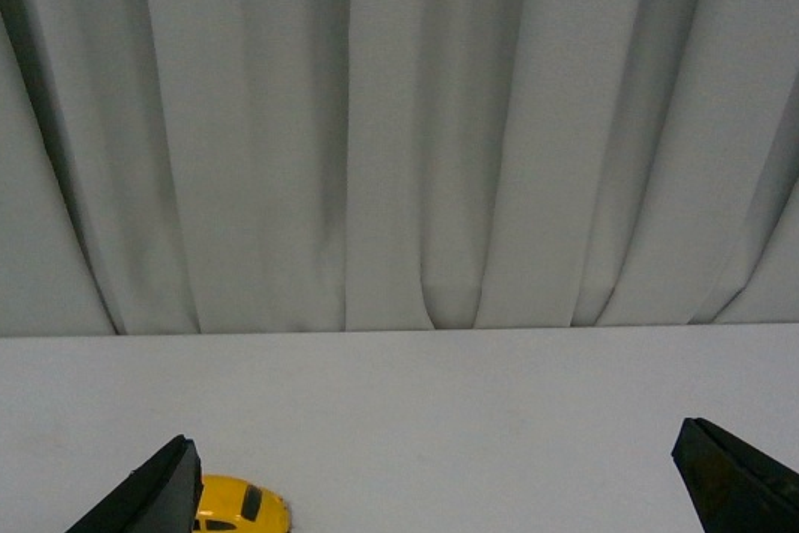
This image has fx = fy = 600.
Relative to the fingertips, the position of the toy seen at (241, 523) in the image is lower.
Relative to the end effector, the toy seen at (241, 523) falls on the left.
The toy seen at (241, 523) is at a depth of 367 mm.
